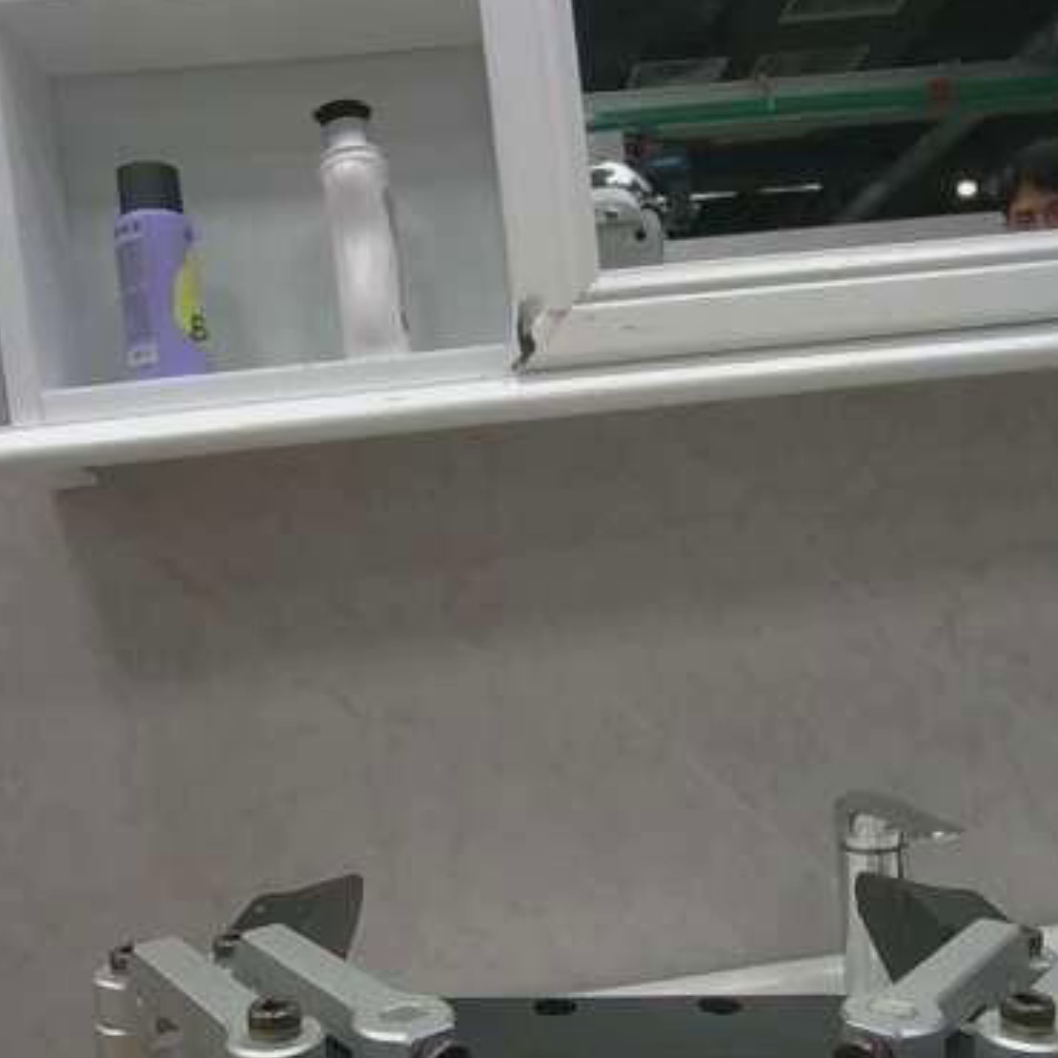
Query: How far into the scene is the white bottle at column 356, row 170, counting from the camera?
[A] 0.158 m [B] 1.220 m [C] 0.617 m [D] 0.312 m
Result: C
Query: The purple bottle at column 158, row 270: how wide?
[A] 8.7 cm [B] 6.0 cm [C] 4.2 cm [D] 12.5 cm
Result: C
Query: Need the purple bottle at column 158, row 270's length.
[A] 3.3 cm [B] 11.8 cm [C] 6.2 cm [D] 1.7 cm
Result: B
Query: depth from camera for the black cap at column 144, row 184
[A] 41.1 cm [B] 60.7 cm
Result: B
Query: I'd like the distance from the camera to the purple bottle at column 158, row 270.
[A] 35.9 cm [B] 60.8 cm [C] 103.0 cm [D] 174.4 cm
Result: B
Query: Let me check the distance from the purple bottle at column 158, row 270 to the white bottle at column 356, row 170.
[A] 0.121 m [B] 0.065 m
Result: A
